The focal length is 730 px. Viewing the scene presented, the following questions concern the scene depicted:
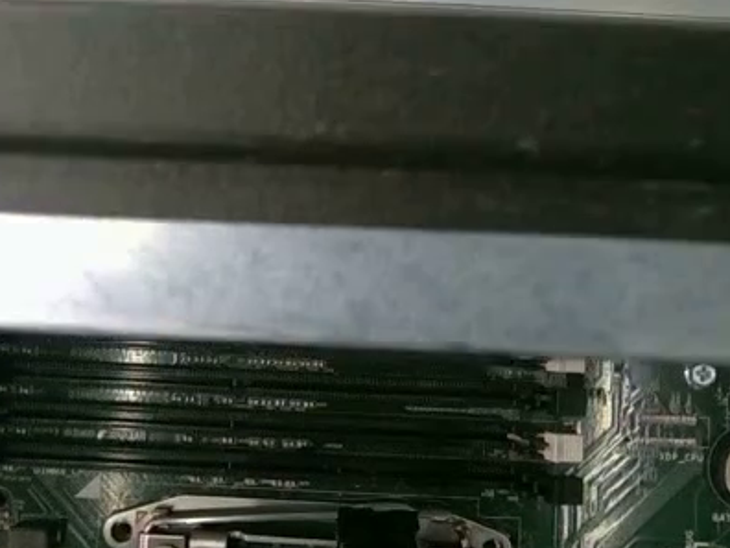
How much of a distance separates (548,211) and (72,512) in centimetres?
17.7

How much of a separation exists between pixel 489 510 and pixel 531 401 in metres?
0.03

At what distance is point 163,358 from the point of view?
0.609 feet

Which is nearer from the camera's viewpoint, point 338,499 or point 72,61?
point 72,61

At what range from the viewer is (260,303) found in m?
0.04

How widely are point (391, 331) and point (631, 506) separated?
172 millimetres

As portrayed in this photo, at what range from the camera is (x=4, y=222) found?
1.56 inches

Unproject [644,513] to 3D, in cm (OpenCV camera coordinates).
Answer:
(7.1, 6.1, 18.9)

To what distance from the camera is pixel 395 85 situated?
40 millimetres

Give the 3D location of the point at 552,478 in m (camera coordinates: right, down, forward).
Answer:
(0.044, 0.048, 0.176)

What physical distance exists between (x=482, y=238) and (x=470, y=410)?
0.15 meters

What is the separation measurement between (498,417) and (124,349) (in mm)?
97

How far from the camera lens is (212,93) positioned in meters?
0.04

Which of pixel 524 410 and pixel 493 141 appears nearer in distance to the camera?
pixel 493 141

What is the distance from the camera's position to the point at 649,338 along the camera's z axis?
0.04 m

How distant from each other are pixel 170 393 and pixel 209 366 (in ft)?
0.04

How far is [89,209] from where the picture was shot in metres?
0.04

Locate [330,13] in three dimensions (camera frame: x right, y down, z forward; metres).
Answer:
(-0.002, -0.014, 0.040)

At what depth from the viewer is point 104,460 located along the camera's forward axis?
0.600ft

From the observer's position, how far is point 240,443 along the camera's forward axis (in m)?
0.18

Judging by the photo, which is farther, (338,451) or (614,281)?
(338,451)
